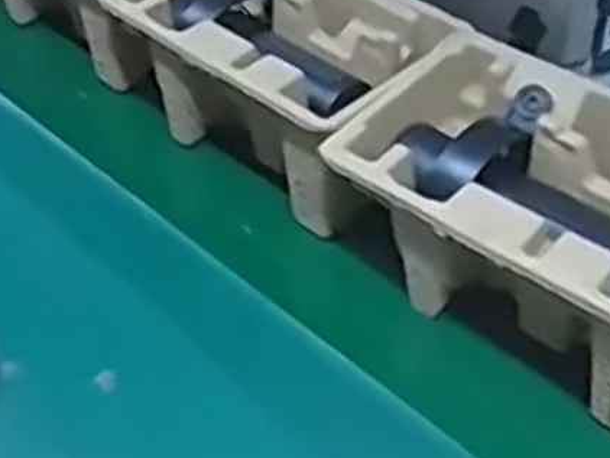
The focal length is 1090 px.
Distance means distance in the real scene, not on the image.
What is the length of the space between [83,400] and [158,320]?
2.63 inches

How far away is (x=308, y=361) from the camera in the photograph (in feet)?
2.03

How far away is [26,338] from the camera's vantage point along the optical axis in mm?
653

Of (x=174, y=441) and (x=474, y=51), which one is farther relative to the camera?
(x=474, y=51)

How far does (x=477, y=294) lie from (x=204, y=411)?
0.604 ft

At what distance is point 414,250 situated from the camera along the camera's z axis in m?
0.64

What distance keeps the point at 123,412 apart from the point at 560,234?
259 mm

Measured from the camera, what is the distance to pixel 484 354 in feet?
2.21

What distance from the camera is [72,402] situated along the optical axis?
62.3 cm

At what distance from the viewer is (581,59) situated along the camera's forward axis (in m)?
0.75

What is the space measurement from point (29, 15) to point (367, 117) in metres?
0.40

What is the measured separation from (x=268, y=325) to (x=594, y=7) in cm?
31.5

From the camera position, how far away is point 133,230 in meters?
0.71

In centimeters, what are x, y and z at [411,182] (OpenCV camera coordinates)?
(5.9, -2.6, 60.8)

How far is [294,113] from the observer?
0.65 m

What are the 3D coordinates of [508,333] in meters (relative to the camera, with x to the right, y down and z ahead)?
(0.122, 0.062, 0.668)

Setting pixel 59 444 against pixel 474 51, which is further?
pixel 474 51

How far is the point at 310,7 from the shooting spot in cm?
75.0

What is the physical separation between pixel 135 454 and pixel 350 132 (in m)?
0.22

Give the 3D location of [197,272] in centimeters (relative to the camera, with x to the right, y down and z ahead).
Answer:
(-6.6, 2.6, 66.9)
